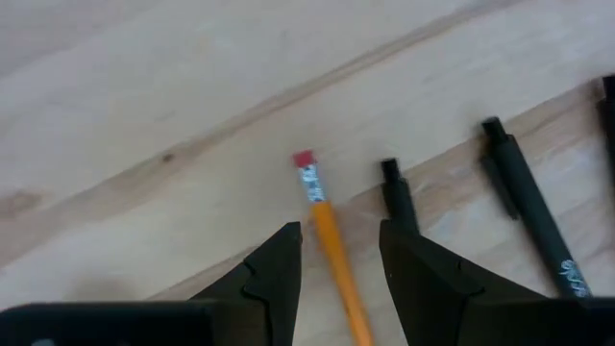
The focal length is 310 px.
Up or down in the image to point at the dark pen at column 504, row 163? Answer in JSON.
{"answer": "up"}
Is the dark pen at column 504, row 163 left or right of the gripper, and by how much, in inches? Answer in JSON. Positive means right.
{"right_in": 2.7}
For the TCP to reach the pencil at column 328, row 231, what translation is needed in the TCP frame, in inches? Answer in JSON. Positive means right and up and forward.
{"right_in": -0.1, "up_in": -0.3, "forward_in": 0.5}
